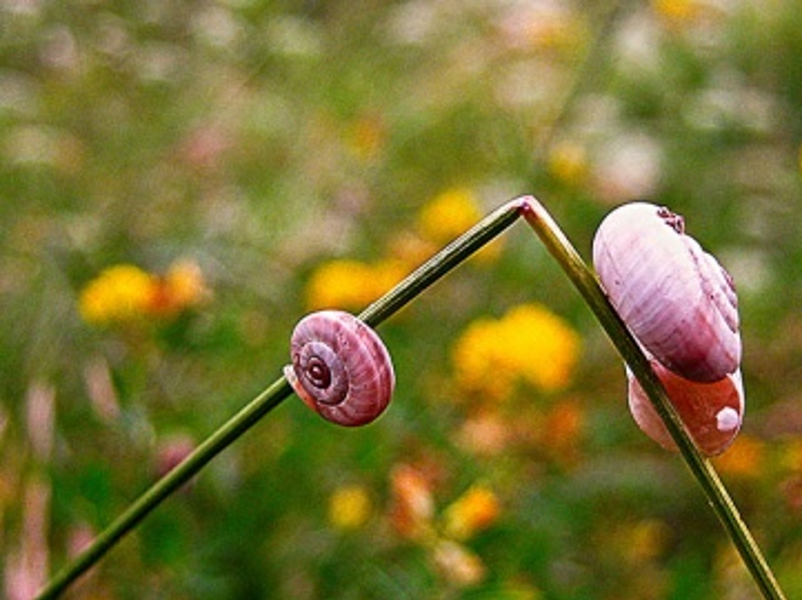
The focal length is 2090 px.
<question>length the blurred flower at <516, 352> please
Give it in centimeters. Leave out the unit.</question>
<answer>1.9</answer>
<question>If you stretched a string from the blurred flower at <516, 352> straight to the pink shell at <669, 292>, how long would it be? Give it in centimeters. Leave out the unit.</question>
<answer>14.4</answer>
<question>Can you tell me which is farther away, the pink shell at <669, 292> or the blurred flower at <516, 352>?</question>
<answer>blurred flower</answer>
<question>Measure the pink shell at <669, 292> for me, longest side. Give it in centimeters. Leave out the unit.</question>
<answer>1.5</answer>
